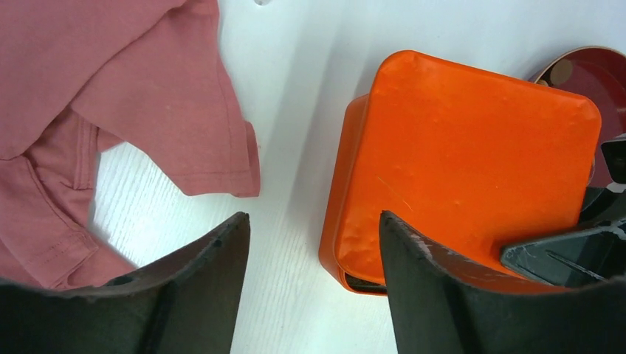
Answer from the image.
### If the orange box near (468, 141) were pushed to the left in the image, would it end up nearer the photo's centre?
Yes.

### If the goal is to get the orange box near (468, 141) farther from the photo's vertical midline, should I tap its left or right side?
Left.

